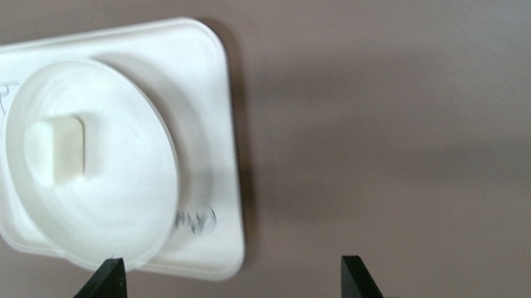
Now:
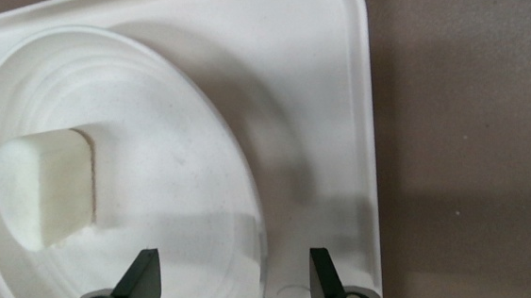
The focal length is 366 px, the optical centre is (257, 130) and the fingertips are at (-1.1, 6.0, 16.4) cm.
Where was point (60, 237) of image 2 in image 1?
[63, 179]
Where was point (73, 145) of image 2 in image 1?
[72, 125]
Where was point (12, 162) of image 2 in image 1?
[37, 133]
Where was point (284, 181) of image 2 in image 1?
[192, 146]
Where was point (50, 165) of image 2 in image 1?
[59, 135]
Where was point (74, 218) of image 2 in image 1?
[72, 168]
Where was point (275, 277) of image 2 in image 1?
[189, 199]
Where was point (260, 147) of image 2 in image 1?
[180, 128]
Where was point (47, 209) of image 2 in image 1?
[57, 162]
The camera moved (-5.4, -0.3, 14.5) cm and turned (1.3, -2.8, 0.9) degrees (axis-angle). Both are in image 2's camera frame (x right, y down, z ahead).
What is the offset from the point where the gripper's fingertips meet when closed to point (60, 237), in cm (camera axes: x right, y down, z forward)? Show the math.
Same point in image 1: (63, 179)
Lens distortion: small
Corrected for the turn = (63, 179) rotated by (-1.3, 2.8, -0.9) degrees = (86, 189)
Shift in y = 189 - 237 = -48 px
Pixels from centre = 189 - 130 = 59 px
Depth = (focal length * move down - pixels from centre * move ahead) / shift = (366 * (-0.3) - 59 * 14.5) / (-48) = (-109.8 - 855.5) / (-48) = -965.3 / (-48) = 20.1 cm
Right of the camera = (x - centre x) * depth / focal length = (60 - 257) * 20.1 / 366 = -10.8 cm
Down from the camera = (y - centre y) * depth / focal length = (237 - 130) * 20.1 / 366 = 5.9 cm
From the fingertips = (right, down, depth) - fingertips = (-10.8, 5.9, 20.1) - (-1.1, 6.0, 16.4) = (-9.7, -0.1, 3.7) cm
Would closing now pinch that exact spot? no
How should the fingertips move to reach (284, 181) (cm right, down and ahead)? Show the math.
Same point in image 1: (192, 146)
Lens distortion: small
Corrected for the turn = (192, 146) rotated by (-1.3, 2.8, -0.9) degrees = (211, 155)
Shift in x = 211 - 284 = -73 px
Pixels from centre = 211 - 257 = -46 px
Depth = (focal length * move right - pixels from centre * move ahead) / shift = (366 * (-5.4) - (-46) * 14.5) / (-73) = (-1976.4 - (-667)) / (-73) = -1309.4 / (-73) = 17.9 cm
Right of the camera = (x - centre x) * depth / focal length = (284 - 257) * 17.9 / 366 = 1.3 cm
Down from the camera = (y - centre y) * depth / focal length = (181 - 130) * 17.9 / 366 = 2.5 cm
From the fingertips = (right, down, depth) - fingertips = (1.3, 2.5, 17.9) - (-1.1, 6.0, 16.4) = (2.4, -3.5, 1.5) cm
Would closing now pinch that exact spot? no
